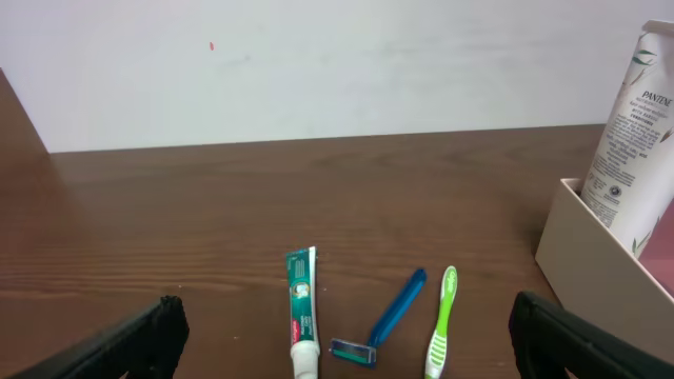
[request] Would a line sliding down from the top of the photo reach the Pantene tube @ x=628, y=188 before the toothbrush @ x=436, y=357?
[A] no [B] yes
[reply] B
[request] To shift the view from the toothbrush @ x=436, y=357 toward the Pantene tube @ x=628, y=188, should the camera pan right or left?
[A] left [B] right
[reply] B
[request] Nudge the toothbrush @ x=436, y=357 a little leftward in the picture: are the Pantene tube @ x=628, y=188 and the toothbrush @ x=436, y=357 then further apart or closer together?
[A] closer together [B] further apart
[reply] B
